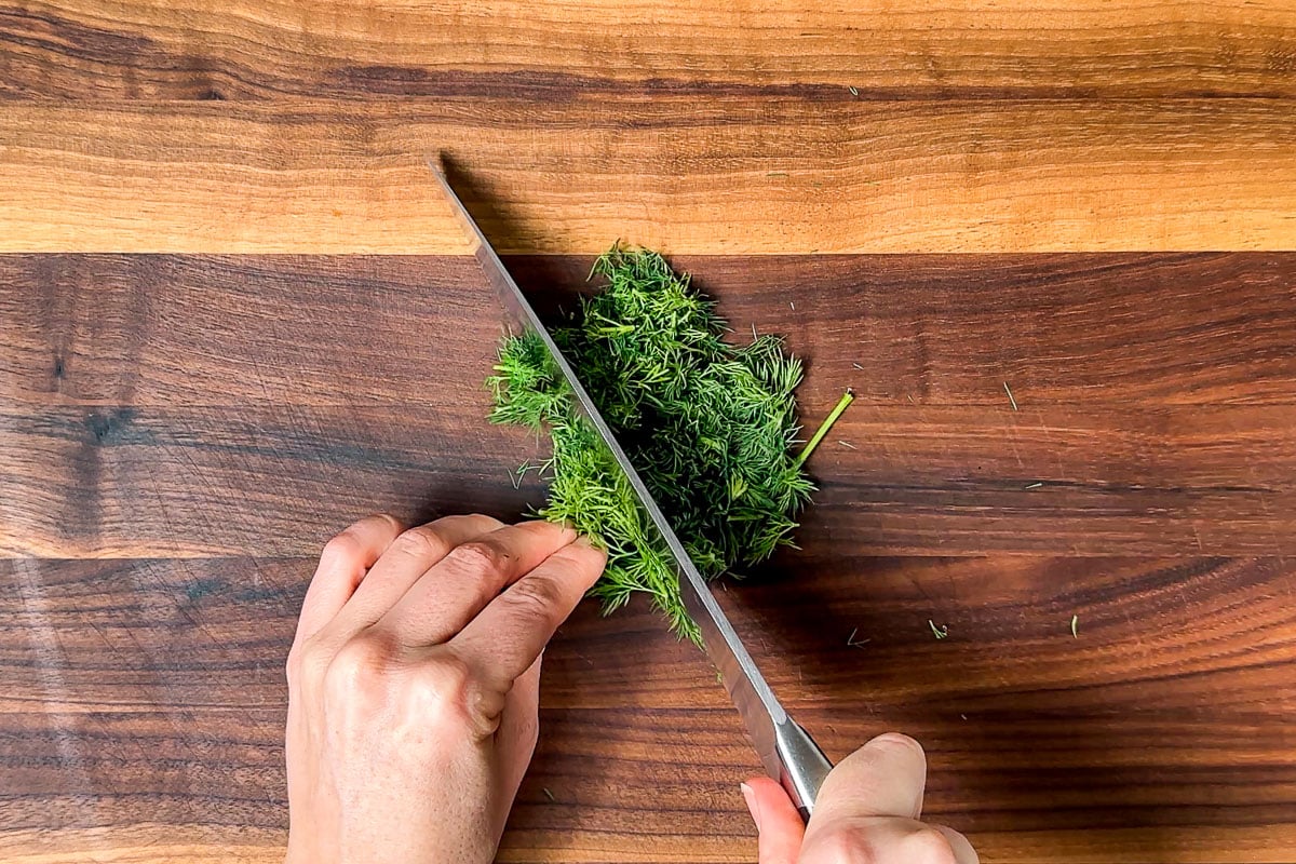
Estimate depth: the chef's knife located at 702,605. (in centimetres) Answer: ~39.9 centimetres.
